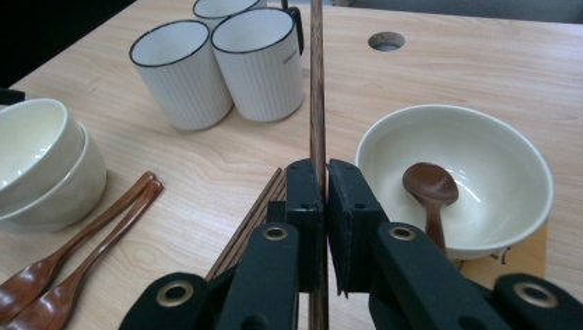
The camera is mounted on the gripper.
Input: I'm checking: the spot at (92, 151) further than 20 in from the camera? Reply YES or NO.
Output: NO
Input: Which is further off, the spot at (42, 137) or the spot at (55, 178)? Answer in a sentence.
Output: In this photo, of the spot at (42, 137) and the spot at (55, 178), the more distant one is the spot at (42, 137).
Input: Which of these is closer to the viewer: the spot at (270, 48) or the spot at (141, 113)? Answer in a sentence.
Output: Of the spot at (141, 113) and the spot at (270, 48), the one nearer the lens is the spot at (270, 48).
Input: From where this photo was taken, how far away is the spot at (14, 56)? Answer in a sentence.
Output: In camera coordinates, the spot at (14, 56) has a depth of 44.4 in.
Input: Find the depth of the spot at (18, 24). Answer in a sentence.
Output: Relative to the camera, the spot at (18, 24) sits at a depth of 43.9 in.
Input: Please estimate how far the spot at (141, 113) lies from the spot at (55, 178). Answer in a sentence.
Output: In the real scene, the spot at (141, 113) and the spot at (55, 178) are separated by 6.8 in, point to point.
